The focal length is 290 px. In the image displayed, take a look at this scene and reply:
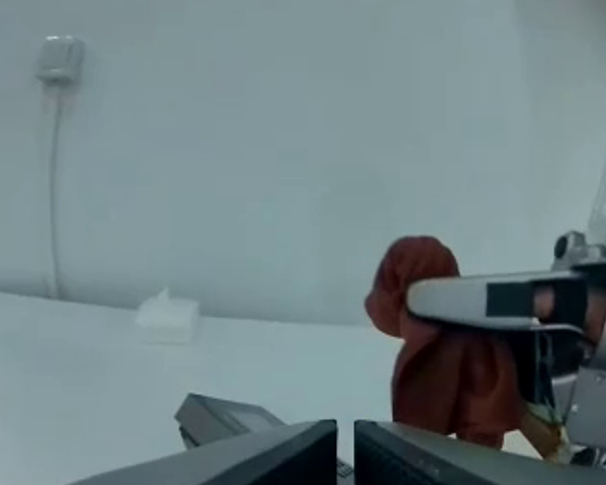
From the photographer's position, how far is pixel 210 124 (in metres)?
0.56

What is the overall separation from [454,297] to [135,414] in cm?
40.0

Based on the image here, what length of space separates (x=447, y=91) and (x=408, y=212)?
1.072 ft

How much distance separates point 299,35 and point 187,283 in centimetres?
57.3

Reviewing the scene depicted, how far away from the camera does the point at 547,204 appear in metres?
0.83

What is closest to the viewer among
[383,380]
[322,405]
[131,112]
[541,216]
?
[322,405]

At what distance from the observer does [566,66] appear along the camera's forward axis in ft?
2.35

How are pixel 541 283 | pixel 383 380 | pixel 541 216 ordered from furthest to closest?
pixel 541 216
pixel 383 380
pixel 541 283

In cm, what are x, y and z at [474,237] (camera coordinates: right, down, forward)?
(50.2, -2.5, 77.1)

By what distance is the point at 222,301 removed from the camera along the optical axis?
0.65m

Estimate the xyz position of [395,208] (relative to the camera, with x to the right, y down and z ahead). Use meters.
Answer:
(0.224, -0.086, 0.688)

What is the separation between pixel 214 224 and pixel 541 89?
3.440ft

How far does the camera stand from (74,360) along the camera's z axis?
0.38 meters

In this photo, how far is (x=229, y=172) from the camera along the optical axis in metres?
0.59

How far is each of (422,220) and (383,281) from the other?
1.906 feet

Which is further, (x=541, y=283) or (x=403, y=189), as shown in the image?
(x=403, y=189)

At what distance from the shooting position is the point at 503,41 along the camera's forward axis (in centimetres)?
64.1

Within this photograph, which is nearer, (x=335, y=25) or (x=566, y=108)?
(x=335, y=25)

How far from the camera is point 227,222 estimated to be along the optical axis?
61.5 centimetres

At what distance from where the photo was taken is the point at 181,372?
1.345ft

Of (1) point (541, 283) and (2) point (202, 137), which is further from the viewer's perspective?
(2) point (202, 137)

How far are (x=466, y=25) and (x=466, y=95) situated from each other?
19.2cm

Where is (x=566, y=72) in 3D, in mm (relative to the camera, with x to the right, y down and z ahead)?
(893, -646, 722)
